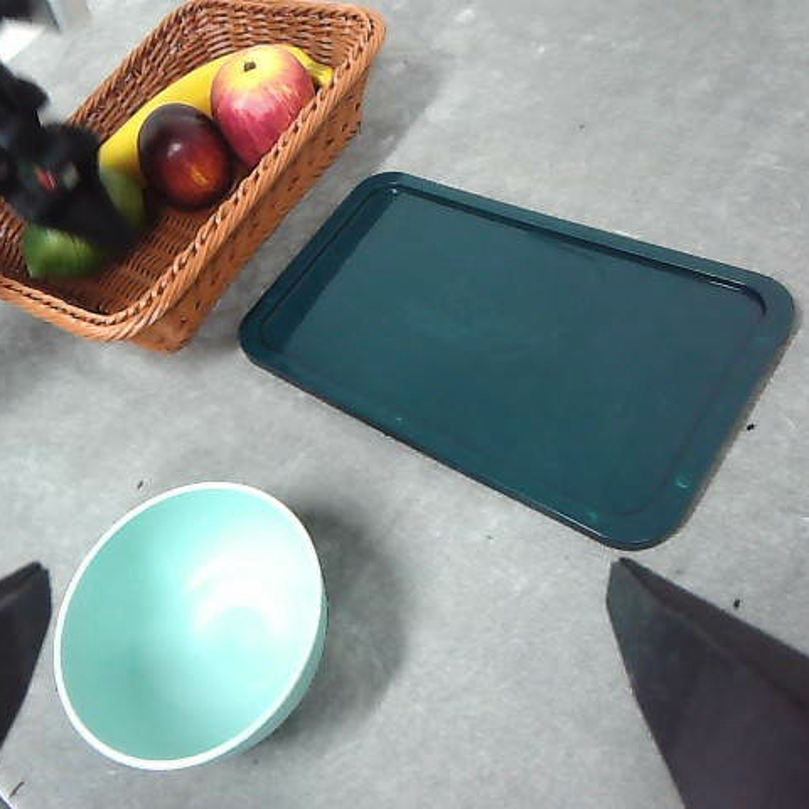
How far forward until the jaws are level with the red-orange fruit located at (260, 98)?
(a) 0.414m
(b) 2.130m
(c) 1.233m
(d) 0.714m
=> a
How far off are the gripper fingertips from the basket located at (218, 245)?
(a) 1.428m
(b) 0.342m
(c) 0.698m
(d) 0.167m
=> b
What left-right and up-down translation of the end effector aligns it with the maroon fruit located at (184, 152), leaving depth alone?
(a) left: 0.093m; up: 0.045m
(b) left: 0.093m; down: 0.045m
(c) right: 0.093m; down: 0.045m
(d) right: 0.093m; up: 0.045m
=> a
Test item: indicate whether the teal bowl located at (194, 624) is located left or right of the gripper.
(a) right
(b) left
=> b
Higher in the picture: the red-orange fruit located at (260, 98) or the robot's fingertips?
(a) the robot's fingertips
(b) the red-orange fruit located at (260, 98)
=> b
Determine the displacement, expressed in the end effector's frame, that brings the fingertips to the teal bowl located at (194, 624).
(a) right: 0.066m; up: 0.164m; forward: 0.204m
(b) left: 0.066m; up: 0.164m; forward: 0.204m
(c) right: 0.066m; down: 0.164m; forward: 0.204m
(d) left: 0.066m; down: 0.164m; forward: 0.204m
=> d
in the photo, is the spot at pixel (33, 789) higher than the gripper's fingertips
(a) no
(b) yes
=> a
